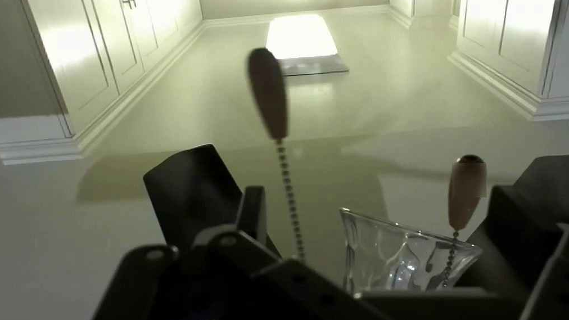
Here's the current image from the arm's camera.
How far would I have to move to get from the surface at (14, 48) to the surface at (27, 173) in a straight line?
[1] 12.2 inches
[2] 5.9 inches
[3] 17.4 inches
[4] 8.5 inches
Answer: 3
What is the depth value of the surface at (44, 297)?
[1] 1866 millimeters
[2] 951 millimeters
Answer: 2
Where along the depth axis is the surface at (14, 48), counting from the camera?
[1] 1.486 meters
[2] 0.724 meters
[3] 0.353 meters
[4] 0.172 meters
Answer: 1
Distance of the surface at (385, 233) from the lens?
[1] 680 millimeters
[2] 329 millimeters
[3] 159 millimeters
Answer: 2
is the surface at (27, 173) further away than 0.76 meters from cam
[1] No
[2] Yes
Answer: 2
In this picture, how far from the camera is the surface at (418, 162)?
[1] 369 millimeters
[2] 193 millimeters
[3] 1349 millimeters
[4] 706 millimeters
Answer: 3
